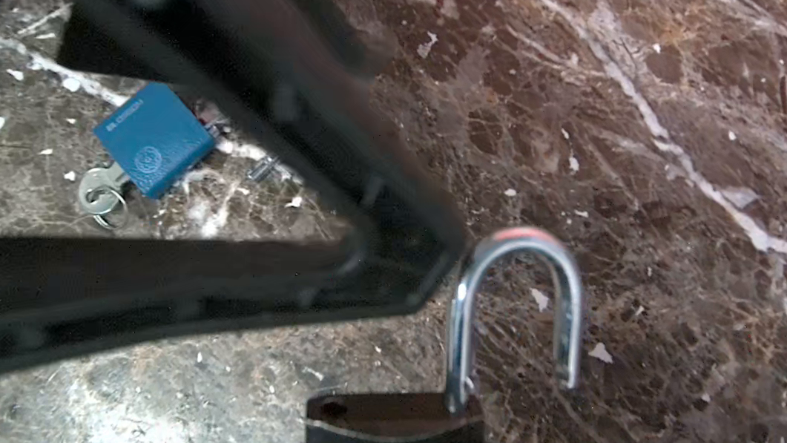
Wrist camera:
**Moving the blue padlock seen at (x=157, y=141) which way, right or left, would make it more off-centre in the picture?**
left

**Nudging the blue padlock so it sits further from the image's vertical centre line means moving it which way, left or right?**
left

